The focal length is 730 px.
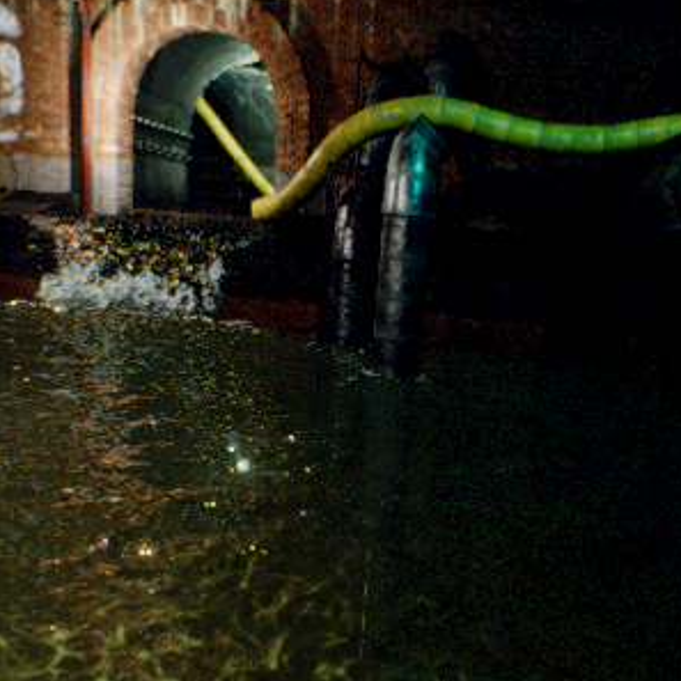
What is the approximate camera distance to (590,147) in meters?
10.4

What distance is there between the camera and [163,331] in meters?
13.2

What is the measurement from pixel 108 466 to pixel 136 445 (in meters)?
0.70

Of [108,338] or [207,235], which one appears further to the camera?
[207,235]

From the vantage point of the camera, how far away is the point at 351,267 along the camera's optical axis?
11.2 meters

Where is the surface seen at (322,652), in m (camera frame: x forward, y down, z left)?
(10.05, 4.41, 0.24)

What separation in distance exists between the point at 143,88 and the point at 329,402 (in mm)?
9470

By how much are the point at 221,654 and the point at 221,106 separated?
61.8 ft

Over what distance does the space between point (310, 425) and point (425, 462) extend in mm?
2079

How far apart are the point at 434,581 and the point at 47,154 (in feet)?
36.4

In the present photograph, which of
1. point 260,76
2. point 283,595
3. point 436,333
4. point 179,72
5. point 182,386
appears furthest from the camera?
point 260,76

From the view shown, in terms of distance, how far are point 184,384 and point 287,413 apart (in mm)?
1962

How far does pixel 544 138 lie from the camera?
1039cm

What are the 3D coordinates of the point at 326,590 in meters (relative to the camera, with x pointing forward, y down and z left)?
(11.34, 3.97, 0.19)

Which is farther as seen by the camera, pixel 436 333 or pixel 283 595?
pixel 436 333

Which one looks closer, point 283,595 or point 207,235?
point 283,595

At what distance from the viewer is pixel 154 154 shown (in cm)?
1829

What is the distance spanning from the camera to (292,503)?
12.9 m

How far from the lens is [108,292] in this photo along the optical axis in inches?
521

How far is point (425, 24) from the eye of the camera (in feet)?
44.5

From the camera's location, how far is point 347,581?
37.8 feet

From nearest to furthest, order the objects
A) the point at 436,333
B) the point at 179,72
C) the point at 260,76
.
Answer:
the point at 436,333
the point at 179,72
the point at 260,76

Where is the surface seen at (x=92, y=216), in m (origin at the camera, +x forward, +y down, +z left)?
(15.01, -2.34, 4.78)
